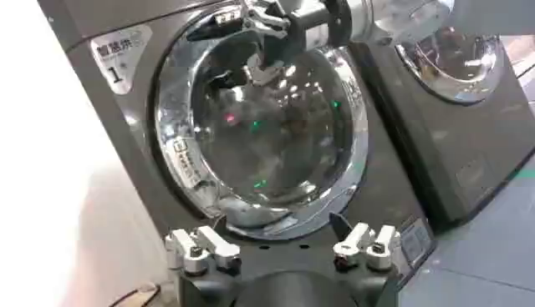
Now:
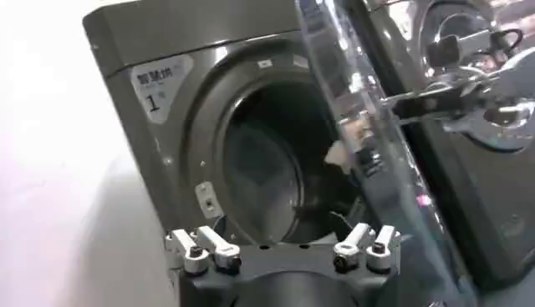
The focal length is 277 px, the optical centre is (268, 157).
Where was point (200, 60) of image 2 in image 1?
[157, 30]
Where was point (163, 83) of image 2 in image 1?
[123, 54]
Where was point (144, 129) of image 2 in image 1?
[110, 101]
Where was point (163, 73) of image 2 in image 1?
[122, 45]
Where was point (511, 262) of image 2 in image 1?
[463, 205]
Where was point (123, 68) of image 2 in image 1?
[82, 41]
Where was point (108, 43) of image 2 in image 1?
[63, 15]
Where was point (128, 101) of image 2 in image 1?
[91, 73]
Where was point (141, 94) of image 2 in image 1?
[103, 66]
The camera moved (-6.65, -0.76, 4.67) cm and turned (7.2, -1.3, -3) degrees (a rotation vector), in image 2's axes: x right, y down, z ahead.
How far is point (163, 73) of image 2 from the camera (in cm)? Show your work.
In image 1: (122, 45)
Lens distortion: small
With the camera's turn undone = (122, 45) rotated by (-7.2, 1.3, 3) degrees = (141, 78)
Parallax in x = 141 - 163 = -22 px
Pixels from centre = 141 - 268 = -127 px
Depth = (focal length * move right - pixels from centre * move ahead) / parallax = (277 * (-6.65) - (-127) * 4.67) / (-22) = (-1842.05 - (-593.09)) / (-22) = -1248.96 / (-22) = 56.8 cm
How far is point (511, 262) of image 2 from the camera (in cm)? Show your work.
In image 1: (463, 205)
Lens distortion: small
With the camera's turn undone = (463, 205) rotated by (-7.2, 1.3, 3) degrees = (475, 254)
Parallax in x = 475 - 511 = -36 px
Pixels from centre = 475 - 268 = 207 px
Depth = (focal length * move right - pixels from centre * move ahead) / parallax = (277 * (-6.65) - 207 * 4.67) / (-36) = (-1842.05 - 966.69) / (-36) = -2808.74 / (-36) = 78.0 cm
